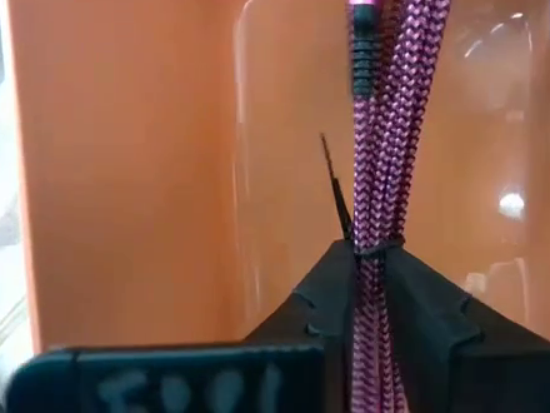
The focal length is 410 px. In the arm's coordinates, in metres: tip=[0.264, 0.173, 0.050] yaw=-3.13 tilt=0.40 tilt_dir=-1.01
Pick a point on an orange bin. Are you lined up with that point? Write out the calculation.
Orange bin: pixel (176, 60)
Spot straight below the gripper: (391, 242)
Offset right in the image ≈ -0.071 m
Offset up in the image ≈ 0.065 m
Image right, in the arm's axes = (cos(yaw), sin(yaw)) = (cos(-3.13), sin(-3.13)) = (-1.000, -0.012)
Image up, in the arm's axes = (-sin(yaw), cos(yaw)) = (0.012, -1.000)
Move = offset right * image right + offset up * image up = -0.071 * (-1.000, -0.012) + 0.065 * (0.012, -1.000) = (0.072, -0.064) m
Target = tip + move = (0.264, 0.173) + (0.072, -0.064) = (0.336, 0.109) m
Length of the move = sqrt(0.072^2 + (-0.064)^2) = 0.096 m
Lined up (within 0.02 m)? 0.096 >= 0.02, so no
